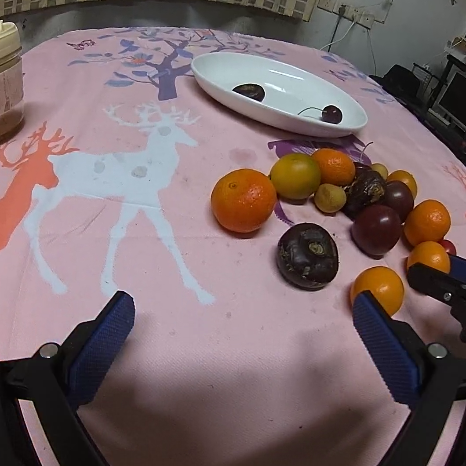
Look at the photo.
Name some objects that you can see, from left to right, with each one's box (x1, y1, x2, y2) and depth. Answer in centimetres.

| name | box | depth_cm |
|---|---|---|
| white oval plate | [191, 52, 368, 137] | 40.0 |
| orange fruit | [211, 168, 277, 233] | 16.6 |
| dark brown water chestnut | [232, 83, 265, 102] | 28.1 |
| yellow green citrus fruit | [269, 153, 321, 200] | 20.2 |
| dark brown water chestnut | [277, 223, 339, 291] | 15.7 |
| orange fruit | [311, 148, 356, 186] | 21.6 |
| dark brown water chestnut | [342, 163, 386, 220] | 20.4 |
| orange fruit | [350, 266, 404, 316] | 14.3 |
| dark brown water chestnut | [351, 204, 402, 256] | 18.1 |
| dark brown water chestnut | [382, 181, 414, 222] | 20.9 |
| orange fruit | [386, 170, 418, 200] | 24.0 |
| orange fruit | [404, 200, 451, 247] | 18.5 |

